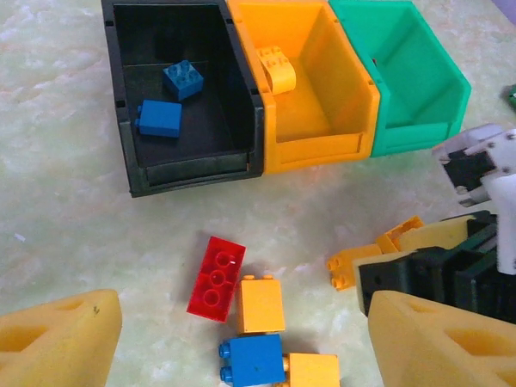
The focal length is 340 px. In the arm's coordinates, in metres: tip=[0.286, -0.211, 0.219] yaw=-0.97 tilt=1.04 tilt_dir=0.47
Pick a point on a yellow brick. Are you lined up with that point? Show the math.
Yellow brick: pixel (261, 314)
Spot straight below the gripper: (190, 339)
Offset right in the picture ≈ 0.050 m
Offset up in the picture ≈ 0.017 m
Picture right, in the arm's axes = (cos(yaw), sin(yaw)) = (cos(-0.97), sin(-0.97)) = (0.565, -0.825)
Picture up, in the arm's axes = (-sin(yaw), cos(yaw)) = (0.825, 0.565)
Move = offset right · picture right + offset up · picture up = 0.050 · (0.565, -0.825) + 0.017 · (0.825, 0.565) = (0.042, -0.032) m
Target = tip + move = (0.286, -0.211) + (0.042, -0.032) = (0.328, -0.243) m
Length of the move = √(0.042² + (-0.032)²) = 0.053 m
Lined up (within 0.02 m)? 0.053 ≥ 0.02, so no
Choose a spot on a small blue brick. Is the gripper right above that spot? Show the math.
Small blue brick: pixel (159, 119)
Spot straight below the gripper: (190, 339)
Offset right in the picture ≈ -0.049 m
Offset up in the picture ≈ 0.192 m
Picture right, in the arm's axes = (cos(yaw), sin(yaw)) = (cos(-0.97), sin(-0.97)) = (0.565, -0.825)
Picture up, in the arm's axes = (-sin(yaw), cos(yaw)) = (0.825, 0.565)
Move = offset right · picture right + offset up · picture up = -0.049 · (0.565, -0.825) + 0.192 · (0.825, 0.565) = (0.131, 0.149) m
Target = tip + move = (0.286, -0.211) + (0.131, 0.149) = (0.417, -0.062) m
Length of the move = √(0.131² + 0.149²) = 0.198 m
Lined up (within 0.02 m)? 0.198 ≥ 0.02, so no
